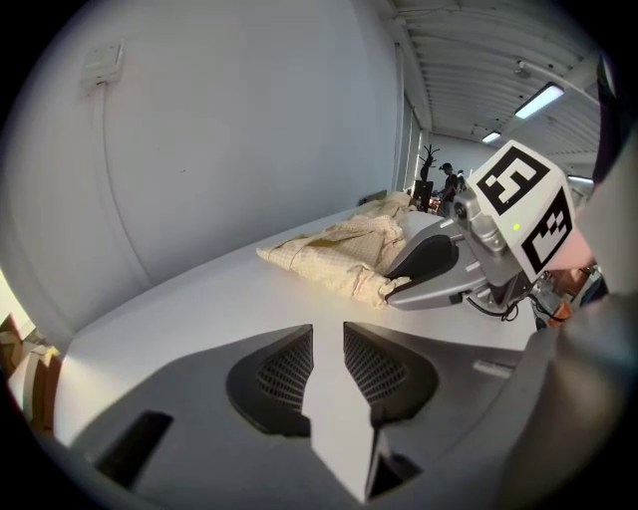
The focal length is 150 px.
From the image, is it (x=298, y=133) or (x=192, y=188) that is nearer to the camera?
(x=192, y=188)

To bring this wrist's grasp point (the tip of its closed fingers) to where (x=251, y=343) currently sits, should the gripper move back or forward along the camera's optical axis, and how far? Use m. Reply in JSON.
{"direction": "back", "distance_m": 0.036}

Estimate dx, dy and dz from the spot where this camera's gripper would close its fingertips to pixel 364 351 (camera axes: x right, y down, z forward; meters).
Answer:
(0.019, 0.011, -0.024)

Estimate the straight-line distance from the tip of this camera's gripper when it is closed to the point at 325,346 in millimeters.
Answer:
49

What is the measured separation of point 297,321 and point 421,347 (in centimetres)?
14.3

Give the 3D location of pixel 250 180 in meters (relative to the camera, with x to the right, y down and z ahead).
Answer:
(-0.200, -0.203, 0.374)

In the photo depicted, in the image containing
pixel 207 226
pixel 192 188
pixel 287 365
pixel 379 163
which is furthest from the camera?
pixel 379 163

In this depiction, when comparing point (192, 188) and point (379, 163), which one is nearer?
point (192, 188)

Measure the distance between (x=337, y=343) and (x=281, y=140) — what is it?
529 mm

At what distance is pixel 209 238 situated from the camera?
0.34 m

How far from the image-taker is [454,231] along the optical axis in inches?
4.96

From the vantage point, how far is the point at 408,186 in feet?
10.34

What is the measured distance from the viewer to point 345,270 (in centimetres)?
17.8

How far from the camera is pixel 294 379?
0.08 metres

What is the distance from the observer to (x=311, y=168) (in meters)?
0.53

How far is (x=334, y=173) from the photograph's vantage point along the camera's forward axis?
0.66 meters

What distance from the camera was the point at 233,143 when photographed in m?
0.30

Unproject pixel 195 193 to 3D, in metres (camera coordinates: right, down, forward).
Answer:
(-0.295, -0.139, 0.276)

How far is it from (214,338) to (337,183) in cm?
73.5

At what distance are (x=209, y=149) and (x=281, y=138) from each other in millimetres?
221

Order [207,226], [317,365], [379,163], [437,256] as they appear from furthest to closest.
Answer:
[379,163] → [207,226] → [437,256] → [317,365]

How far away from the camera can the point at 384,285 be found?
0.515ft

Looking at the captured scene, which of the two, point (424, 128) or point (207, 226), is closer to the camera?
point (207, 226)

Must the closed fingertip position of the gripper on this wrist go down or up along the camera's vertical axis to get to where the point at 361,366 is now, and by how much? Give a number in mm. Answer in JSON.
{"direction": "down", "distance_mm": 24}

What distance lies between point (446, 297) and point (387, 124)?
4.855ft

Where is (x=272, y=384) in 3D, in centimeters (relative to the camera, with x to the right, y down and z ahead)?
(-2.5, 6.7, 5.9)

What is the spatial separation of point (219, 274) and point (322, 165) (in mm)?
551
